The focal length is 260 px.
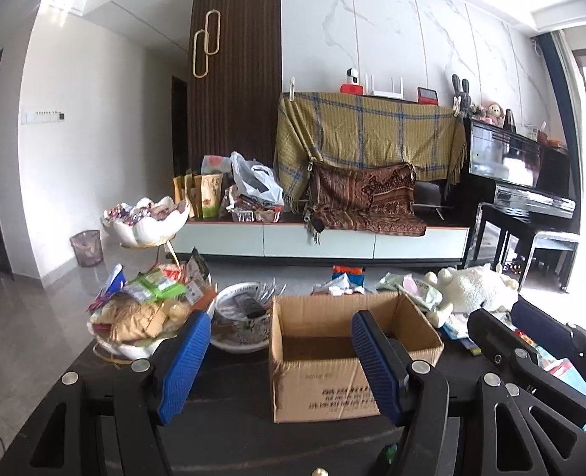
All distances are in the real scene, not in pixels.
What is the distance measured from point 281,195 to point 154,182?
241.0cm

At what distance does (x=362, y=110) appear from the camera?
56.75 inches

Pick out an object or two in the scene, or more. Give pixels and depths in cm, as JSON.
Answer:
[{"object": "patterned bowl", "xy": [236, 333], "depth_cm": 48.8}, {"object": "white tiered dish", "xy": [133, 343], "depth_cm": 34.4}]

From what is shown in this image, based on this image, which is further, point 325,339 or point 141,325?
point 325,339

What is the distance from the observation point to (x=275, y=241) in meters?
1.49

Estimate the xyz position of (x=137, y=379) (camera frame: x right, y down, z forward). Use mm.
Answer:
(-52, 47, 67)

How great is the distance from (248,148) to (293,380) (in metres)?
1.64

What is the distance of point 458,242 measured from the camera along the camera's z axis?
1.44 meters

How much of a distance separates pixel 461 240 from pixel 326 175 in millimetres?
970

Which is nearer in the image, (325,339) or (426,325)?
(426,325)

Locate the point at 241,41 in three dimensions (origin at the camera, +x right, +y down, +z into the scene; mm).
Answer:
(-336, -1383, 1429)

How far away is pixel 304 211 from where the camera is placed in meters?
1.57

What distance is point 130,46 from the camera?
2.00 metres

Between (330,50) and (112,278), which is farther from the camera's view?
(330,50)

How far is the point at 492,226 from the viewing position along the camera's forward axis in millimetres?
1788

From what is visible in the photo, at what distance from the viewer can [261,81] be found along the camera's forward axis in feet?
5.06

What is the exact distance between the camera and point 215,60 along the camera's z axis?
4.838ft

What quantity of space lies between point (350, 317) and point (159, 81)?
387.6cm
